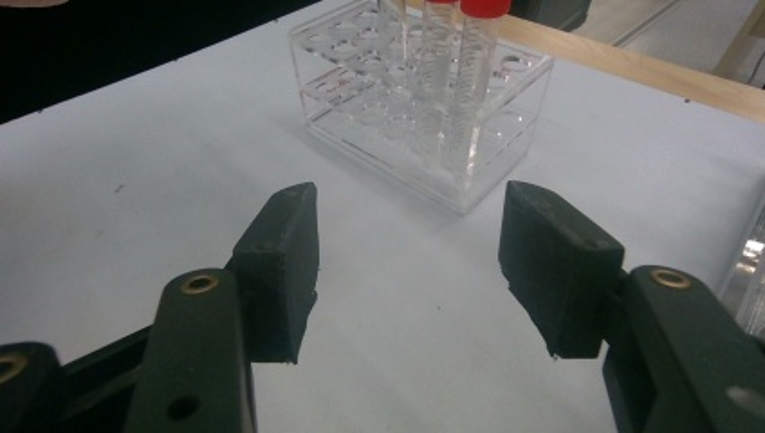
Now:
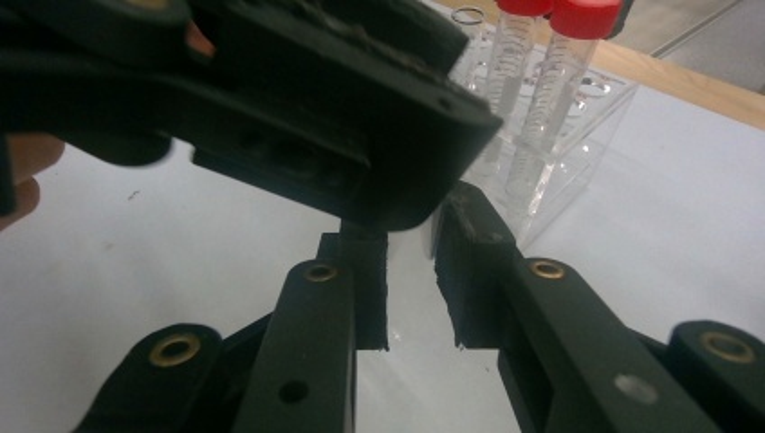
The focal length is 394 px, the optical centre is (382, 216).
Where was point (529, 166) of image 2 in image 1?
[463, 132]
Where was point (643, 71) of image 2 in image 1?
[584, 53]
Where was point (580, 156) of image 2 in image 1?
[512, 123]
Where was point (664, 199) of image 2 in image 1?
[595, 160]
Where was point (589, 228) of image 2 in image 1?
hidden
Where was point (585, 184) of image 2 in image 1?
[526, 152]
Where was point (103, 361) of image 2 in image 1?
[103, 328]
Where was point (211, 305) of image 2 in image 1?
hidden
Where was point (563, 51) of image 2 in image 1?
[477, 31]
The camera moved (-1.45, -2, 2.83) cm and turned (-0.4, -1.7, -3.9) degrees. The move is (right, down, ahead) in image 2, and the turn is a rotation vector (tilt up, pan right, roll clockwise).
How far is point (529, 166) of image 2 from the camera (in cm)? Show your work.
Same point in image 1: (463, 132)
Lens distortion: small
With the camera's turn undone = (463, 132) rotated by (0.4, 1.7, 3.9) degrees = (481, 135)
Disparity in x = 481 - 529 = -48 px
Pixels from centre = 481 - 382 = 99 px
Depth = (focal length * move right - pixels from centre * move ahead) / disparity = (394 * (-1.45) - 99 * 2.83) / (-48) = (-571.3 - 280.17) / (-48) = -851.47 / (-48) = 17.7 cm
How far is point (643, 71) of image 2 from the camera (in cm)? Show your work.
Same point in image 1: (584, 53)
Lens distortion: small
With the camera's turn undone = (584, 53) rotated by (0.4, 1.7, 3.9) degrees = (611, 62)
Disparity in x = 611 - 643 = -32 px
Pixels from centre = 611 - 382 = 229 px
Depth = (focal length * move right - pixels from centre * move ahead) / disparity = (394 * (-1.45) - 229 * 2.83) / (-32) = (-571.3 - 648.07) / (-32) = -1219.37 / (-32) = 38.1 cm
